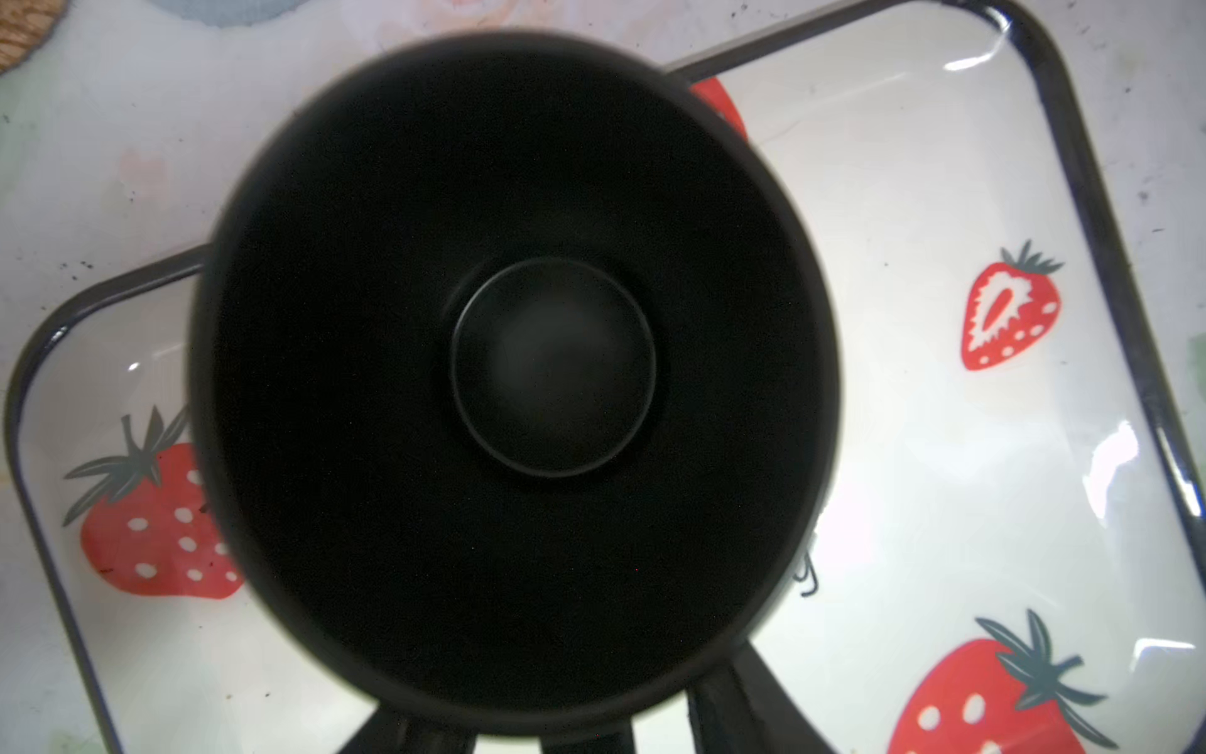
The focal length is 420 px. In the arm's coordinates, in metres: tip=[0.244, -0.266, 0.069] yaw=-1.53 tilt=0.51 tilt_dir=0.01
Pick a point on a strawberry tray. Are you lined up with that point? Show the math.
Strawberry tray: pixel (990, 616)
Spot straight below the gripper: (581, 524)
Error right in the picture ≈ 0.147 m
Error up in the picture ≈ -0.032 m
Picture right, in the arm's axes = (cos(yaw), sin(yaw)) = (cos(-1.53), sin(-1.53)) = (0.041, -0.999)
Picture up, in the arm's axes = (-sin(yaw), cos(yaw)) = (0.999, 0.041)
Move = error right · picture right + error up · picture up = 0.147 · (0.041, -0.999) + (-0.032) · (0.999, 0.041) = (-0.026, -0.148) m
New position = tip + move = (0.244, -0.266) + (-0.026, -0.148) = (0.218, -0.414) m
Length of the move = √((-0.026)² + (-0.148)²) = 0.150 m
Lined up (within 0.02 m)? 0.150 ≥ 0.02, so no
